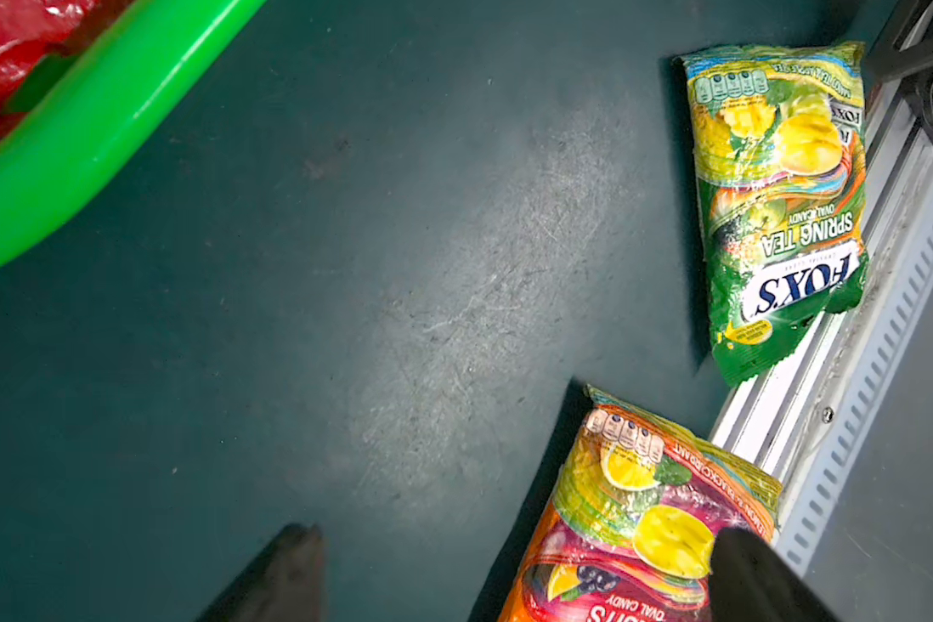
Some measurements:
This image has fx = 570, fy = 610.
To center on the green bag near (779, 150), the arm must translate right.
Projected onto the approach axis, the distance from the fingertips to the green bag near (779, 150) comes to 229 millimeters.
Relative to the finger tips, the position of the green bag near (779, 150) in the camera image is higher.
